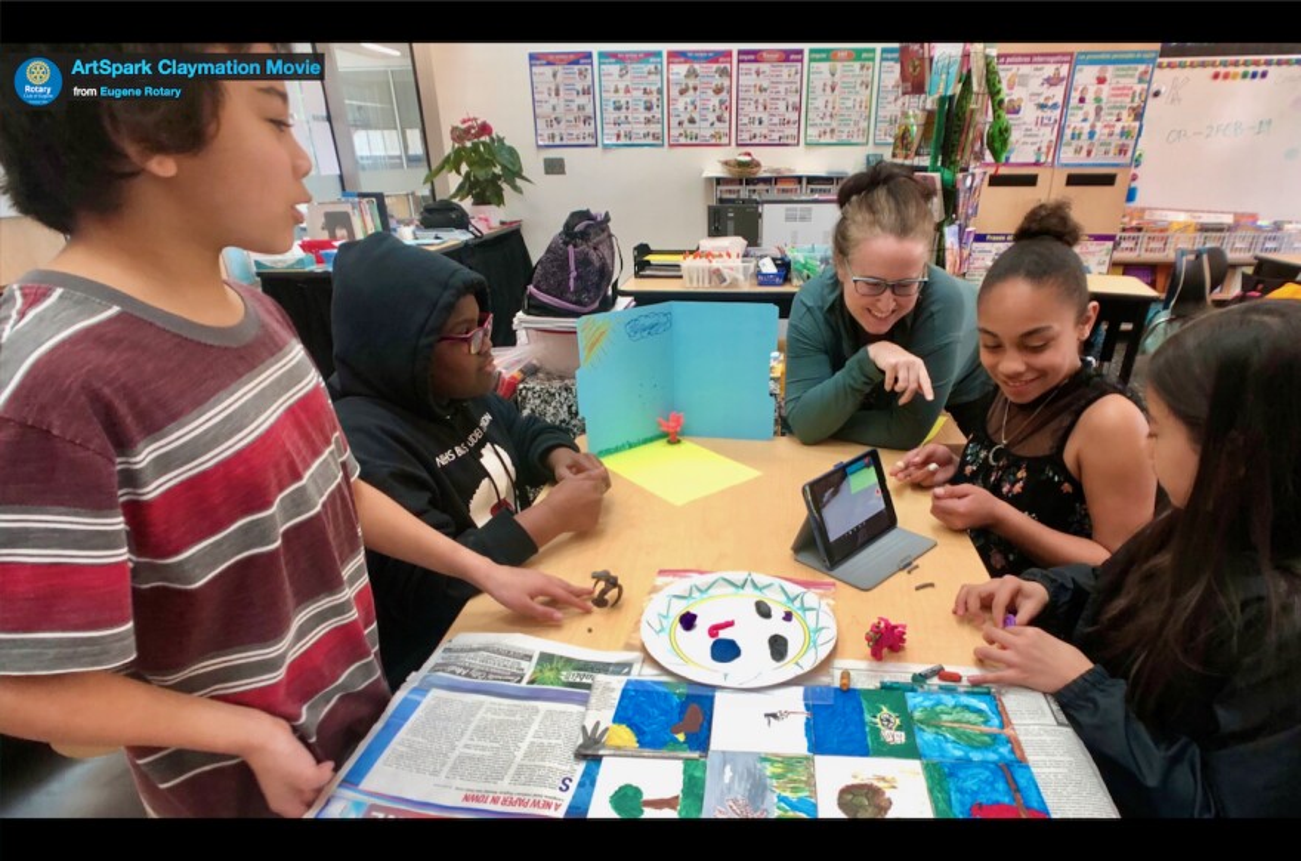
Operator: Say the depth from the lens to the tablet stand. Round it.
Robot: I'd say 128 cm.
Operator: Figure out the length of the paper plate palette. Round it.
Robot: Maybe 26 cm.
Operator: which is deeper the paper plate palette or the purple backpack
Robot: It's the purple backpack.
